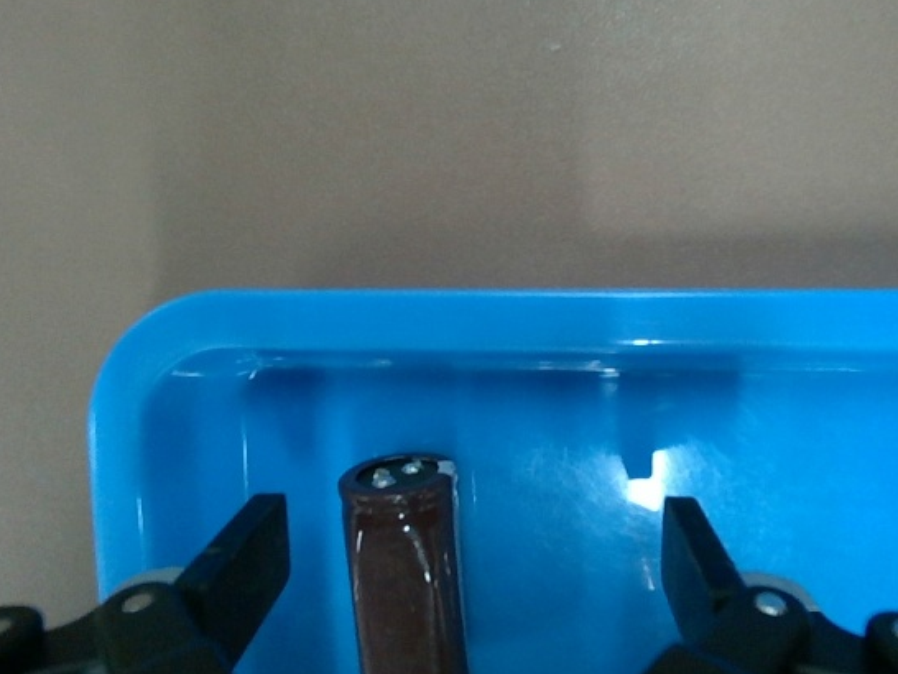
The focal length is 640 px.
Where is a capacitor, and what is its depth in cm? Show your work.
Position in the image: (407, 564)
Opposite edges: (351, 571), (458, 564)
Apparent size = sqrt((458 - 351)^2 + (571 - 564)^2) = 107 px
True size: about 2.6 cm
Distance from the camera = focal length * true size / apparent size = 640 * 2.6 / 107 = 15.6 cm
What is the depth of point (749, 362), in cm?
16.7
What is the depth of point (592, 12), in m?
0.165
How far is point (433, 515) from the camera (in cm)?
15.4
